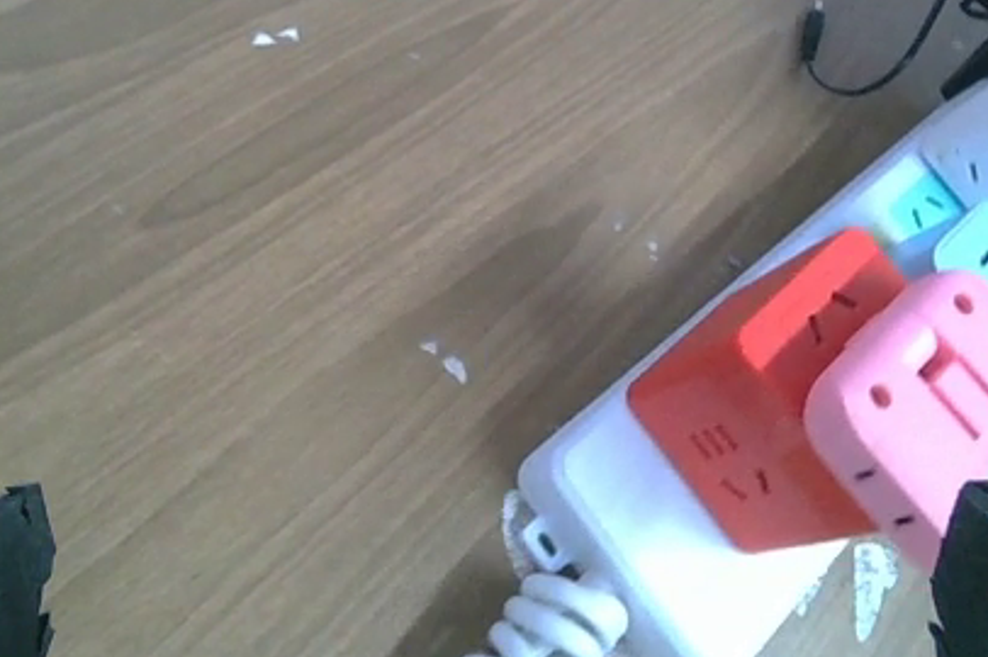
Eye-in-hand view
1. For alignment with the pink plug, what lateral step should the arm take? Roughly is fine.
4 in to the right
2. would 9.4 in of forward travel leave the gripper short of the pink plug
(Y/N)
N
